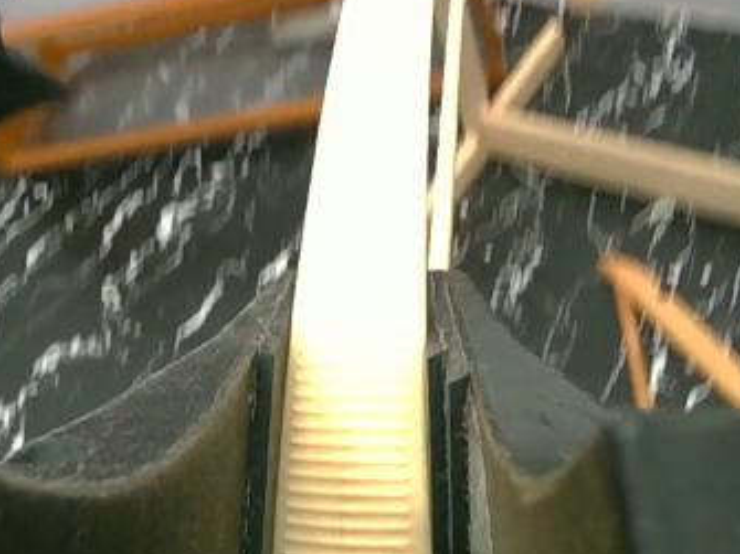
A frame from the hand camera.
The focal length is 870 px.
Checking the point at x=407, y=168 against the point at x=98, y=197, the one with less depth is the point at x=407, y=168.
The z-distance from the camera to the point at x=111, y=184 is 0.81 m.
In this image, the depth of the point at x=515, y=58 is roughly 0.76 m.
The point at x=102, y=336 lies at a distance from the point at x=32, y=341 of about 0.07 m.
